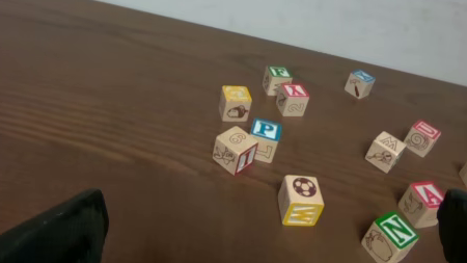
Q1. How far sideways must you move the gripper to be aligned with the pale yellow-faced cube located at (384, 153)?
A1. 126 mm to the right to line up with the pale yellow-faced cube located at (384, 153).

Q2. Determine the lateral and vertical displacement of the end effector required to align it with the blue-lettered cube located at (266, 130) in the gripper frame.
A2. In the gripper's frame, pointing the fingers straight at the blue-lettered cube located at (266, 130) calls for a shift of 4 mm to the left and 116 mm down.

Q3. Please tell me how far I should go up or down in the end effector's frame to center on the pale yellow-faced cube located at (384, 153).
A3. For the arm to point straight at the pale yellow-faced cube located at (384, 153), its up/down shift in the gripper's frame is 153 mm down.

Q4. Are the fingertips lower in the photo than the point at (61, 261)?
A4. No.

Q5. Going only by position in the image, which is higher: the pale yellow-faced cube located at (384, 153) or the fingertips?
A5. In the image, the pale yellow-faced cube located at (384, 153) appears higher than the fingertips.

